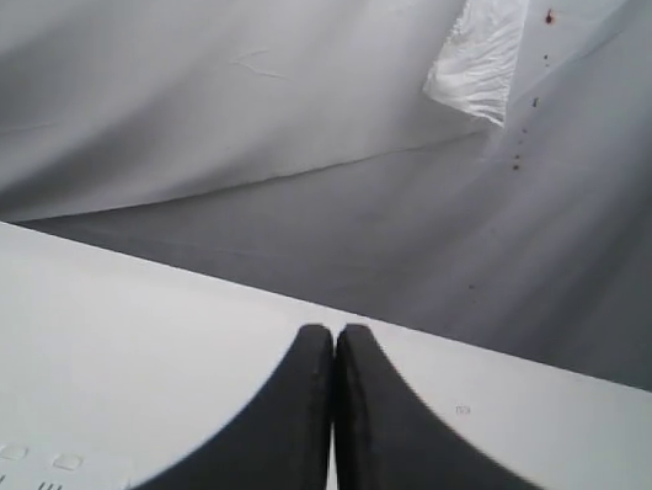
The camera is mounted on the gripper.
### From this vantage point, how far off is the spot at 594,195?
1.018 m.

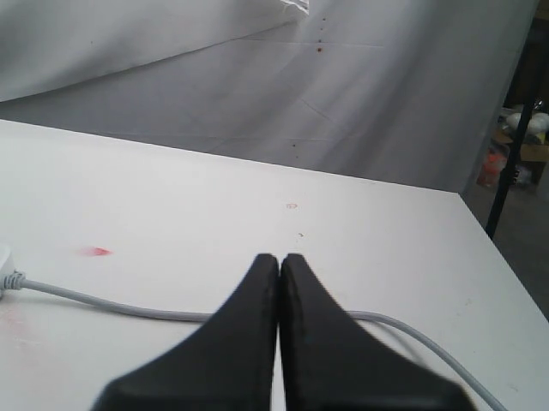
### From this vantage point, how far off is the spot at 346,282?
0.447 m.

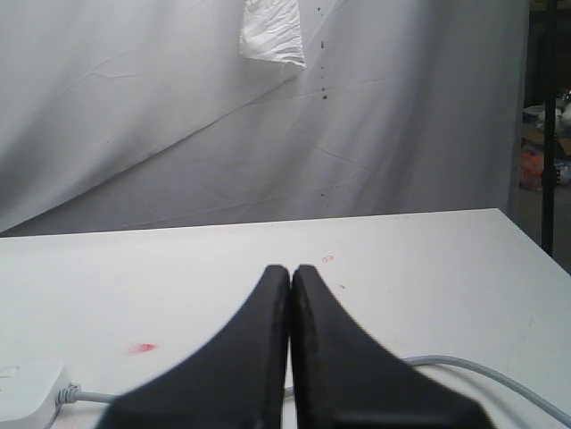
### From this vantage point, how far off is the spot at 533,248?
0.582 m.

